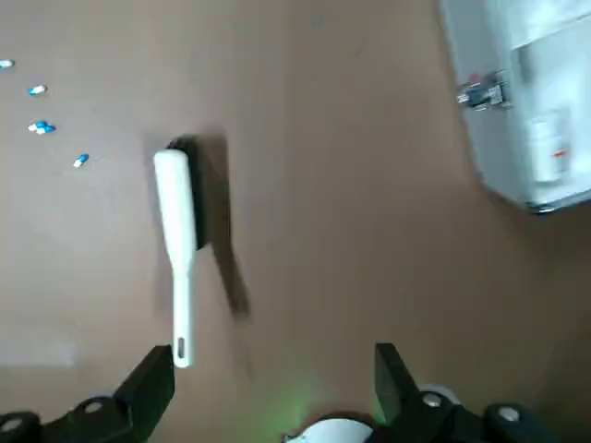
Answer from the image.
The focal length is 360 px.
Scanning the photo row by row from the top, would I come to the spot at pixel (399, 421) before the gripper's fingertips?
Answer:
no
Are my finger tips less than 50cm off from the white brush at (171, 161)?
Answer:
yes
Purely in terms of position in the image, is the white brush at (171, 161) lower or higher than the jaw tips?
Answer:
higher
